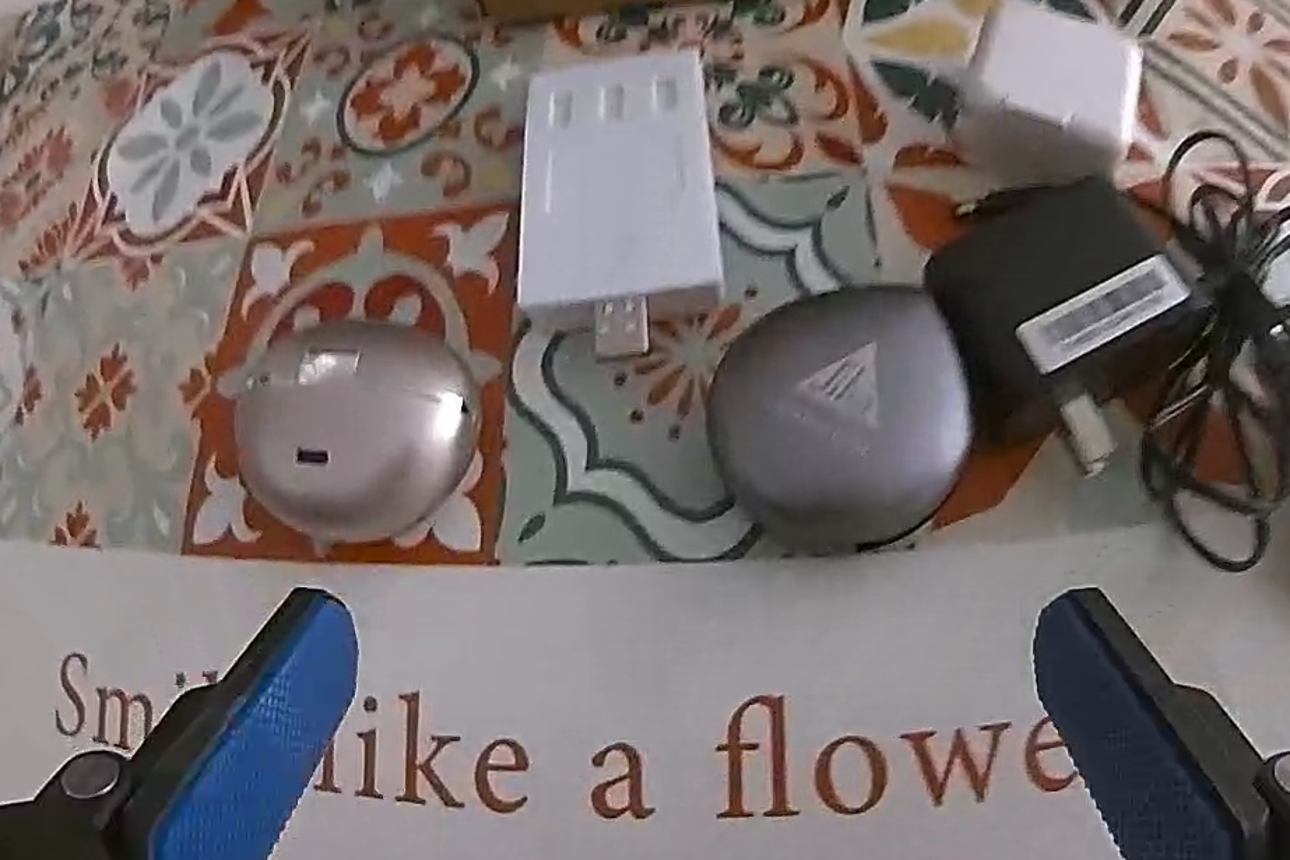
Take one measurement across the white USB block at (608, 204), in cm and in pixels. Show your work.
Real size ~ 4.8 cm
Opposite edges: (519, 214), (713, 194)
Size in pixels = sqrt((713 - 519)**2 + (214 - 194)**2) = 195 px
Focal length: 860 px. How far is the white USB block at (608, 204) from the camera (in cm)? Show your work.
Distance from the camera = focal length * real size / size in pixels = 860 * 4.8 / 195 = 21.2 cm
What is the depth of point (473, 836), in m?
0.161
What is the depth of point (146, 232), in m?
0.250
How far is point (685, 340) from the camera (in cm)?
20.6
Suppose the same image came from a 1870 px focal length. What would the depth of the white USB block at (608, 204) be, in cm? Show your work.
Distance from the camera = focal length * real size / size in pixels = 1870 * 4.8 / 195 = 46.0 cm
